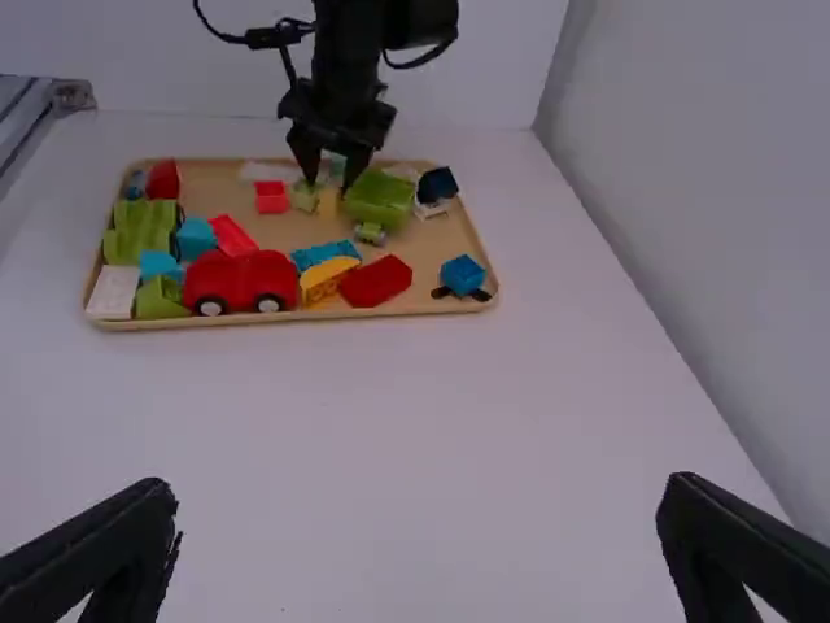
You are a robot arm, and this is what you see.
* **end effector to the red wheeled car axial:** 0.339 metres
* **left/right shift for the yellow block at 318,282:** Left by 0.089 metres
* **lateral correction for the green block at 160,295:** Left
* **camera range to the yellow block at 318,282:** 0.450 metres
